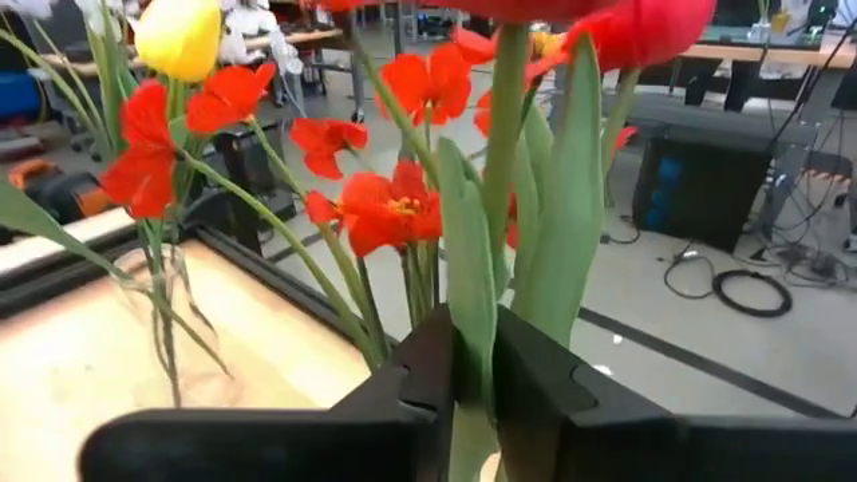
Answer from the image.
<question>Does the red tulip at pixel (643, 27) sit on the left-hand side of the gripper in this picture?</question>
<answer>No.</answer>
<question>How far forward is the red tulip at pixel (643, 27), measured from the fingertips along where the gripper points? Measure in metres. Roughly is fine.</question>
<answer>0.02 metres from the fingertips.</answer>
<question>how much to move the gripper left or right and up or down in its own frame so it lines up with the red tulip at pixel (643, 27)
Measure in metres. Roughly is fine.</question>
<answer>You'd move 0.04 metres right and 0.07 metres up.</answer>
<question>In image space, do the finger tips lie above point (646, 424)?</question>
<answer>Yes.</answer>
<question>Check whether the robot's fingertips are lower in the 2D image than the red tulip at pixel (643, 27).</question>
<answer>Yes.</answer>
